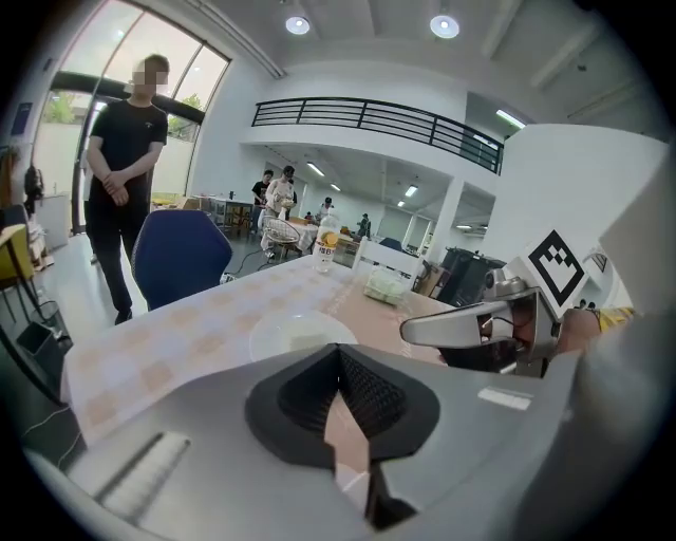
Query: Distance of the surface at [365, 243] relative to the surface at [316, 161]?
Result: approx. 4.38 metres
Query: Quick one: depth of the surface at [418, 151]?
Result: approx. 2.40 metres
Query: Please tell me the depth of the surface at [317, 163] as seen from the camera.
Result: approx. 4.16 metres
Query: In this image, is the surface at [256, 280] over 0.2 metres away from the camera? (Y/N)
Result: Y
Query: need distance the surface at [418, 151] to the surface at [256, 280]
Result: approx. 3.43 metres
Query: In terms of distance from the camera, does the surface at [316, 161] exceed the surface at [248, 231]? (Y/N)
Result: Y
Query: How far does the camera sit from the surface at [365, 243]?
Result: approx. 0.90 metres
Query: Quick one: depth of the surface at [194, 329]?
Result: approx. 0.16 metres
